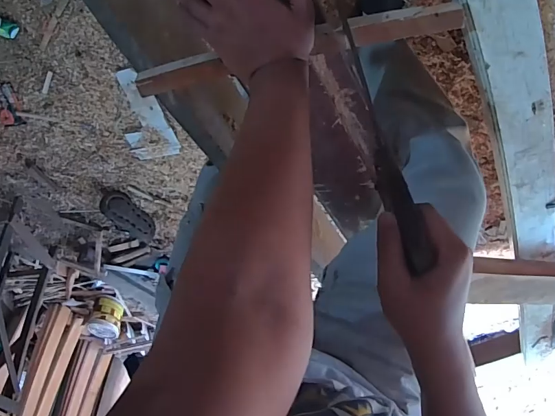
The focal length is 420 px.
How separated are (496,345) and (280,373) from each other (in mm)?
1462

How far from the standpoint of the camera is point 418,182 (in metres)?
0.551

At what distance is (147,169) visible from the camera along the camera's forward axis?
1.441 metres

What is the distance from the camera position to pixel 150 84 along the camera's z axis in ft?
1.529

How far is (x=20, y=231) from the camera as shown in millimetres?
1729

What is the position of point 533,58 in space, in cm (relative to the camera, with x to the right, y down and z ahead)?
(32.2, -18.8, 44.0)

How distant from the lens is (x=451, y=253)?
12.07 inches

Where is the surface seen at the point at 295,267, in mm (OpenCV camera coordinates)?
(11, 36, 255)

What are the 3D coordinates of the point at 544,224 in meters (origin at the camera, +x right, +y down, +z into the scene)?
(0.497, 0.039, 0.679)

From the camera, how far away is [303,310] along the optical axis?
249 millimetres

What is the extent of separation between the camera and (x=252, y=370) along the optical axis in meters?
0.195

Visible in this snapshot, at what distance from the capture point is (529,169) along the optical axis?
1.914ft

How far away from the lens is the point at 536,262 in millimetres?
741
